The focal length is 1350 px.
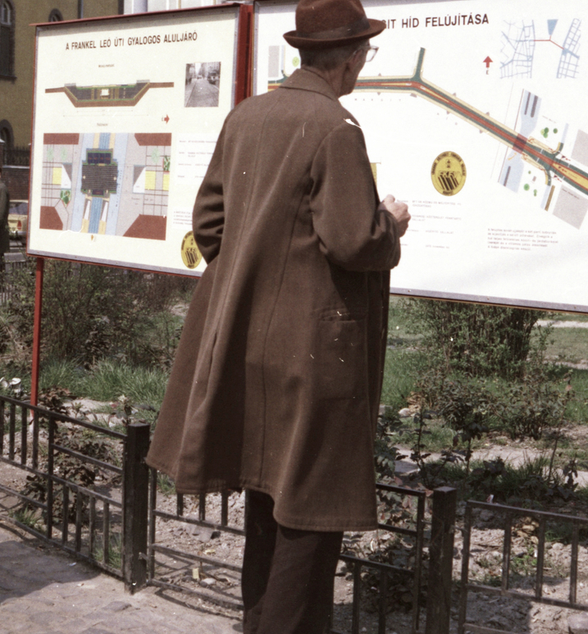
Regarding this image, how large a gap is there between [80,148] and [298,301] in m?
3.18

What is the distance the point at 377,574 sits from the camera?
15.2 feet

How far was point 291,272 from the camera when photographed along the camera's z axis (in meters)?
3.81

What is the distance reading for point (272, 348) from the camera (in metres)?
3.83

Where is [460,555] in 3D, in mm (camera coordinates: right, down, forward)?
(671, 959, 5594)

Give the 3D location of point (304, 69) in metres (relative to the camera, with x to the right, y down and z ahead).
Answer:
(0.03, -0.74, 3.99)

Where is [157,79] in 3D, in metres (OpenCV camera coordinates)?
(-0.63, -1.10, 6.18)

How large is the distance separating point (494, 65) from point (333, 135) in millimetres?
1413

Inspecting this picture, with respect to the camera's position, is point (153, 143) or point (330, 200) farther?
point (153, 143)

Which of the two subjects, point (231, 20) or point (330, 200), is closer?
point (330, 200)

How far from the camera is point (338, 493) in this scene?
12.4 feet

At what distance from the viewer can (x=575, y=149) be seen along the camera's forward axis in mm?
4774

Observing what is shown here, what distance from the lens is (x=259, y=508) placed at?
4.06m

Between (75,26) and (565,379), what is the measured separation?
446 centimetres

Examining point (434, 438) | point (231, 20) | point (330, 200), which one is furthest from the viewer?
point (434, 438)

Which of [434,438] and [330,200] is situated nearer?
[330,200]

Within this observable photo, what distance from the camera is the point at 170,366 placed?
34.0ft

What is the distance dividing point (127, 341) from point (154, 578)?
5.30m

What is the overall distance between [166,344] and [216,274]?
6364 millimetres

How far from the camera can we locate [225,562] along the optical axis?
5463 mm

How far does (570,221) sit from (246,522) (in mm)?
1655

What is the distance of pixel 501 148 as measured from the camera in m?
4.94

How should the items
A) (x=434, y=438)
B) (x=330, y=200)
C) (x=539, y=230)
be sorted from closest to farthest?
(x=330, y=200) < (x=539, y=230) < (x=434, y=438)
